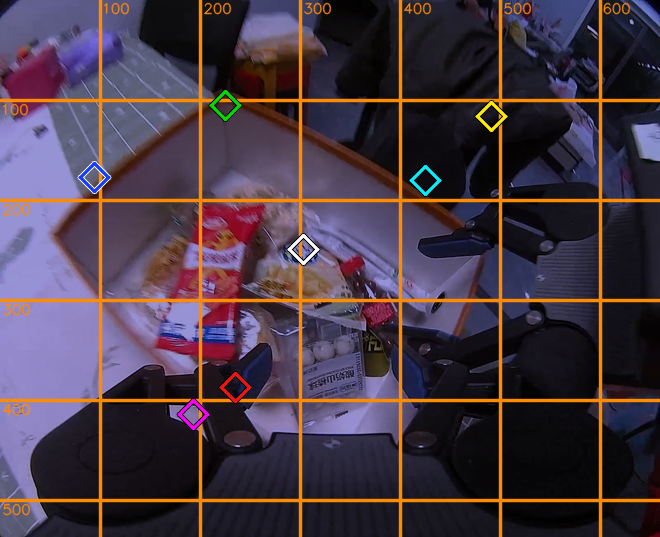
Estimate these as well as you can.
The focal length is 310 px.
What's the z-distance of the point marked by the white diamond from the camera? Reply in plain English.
Looking through the camera, the point marked by the white diamond is about 269 millimeters away.
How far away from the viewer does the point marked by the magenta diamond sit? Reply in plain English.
The camera's distance to the point marked by the magenta diamond comes out to 232 millimeters.
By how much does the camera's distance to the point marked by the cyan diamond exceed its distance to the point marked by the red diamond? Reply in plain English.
Behind the point marked by the red diamond, at a greater camera distance, sits the point marked by the cyan diamond, by 525 millimeters.
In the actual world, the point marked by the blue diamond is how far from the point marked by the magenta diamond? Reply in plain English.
The segment joining the point marked by the blue diamond and the point marked by the magenta diamond has a length of 337 millimeters.
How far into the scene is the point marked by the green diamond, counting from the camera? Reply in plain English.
Seen from the camera, the point marked by the green diamond lies at a depth of 261 millimeters.
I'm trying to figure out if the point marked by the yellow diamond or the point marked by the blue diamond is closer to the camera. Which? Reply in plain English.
Between the point marked by the yellow diamond and the point marked by the blue diamond, the one more in the foreground is the point marked by the blue diamond.
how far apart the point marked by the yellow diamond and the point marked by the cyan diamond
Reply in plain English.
The straight-line distance between the point marked by the yellow diamond and the point marked by the cyan diamond is 206 millimeters.
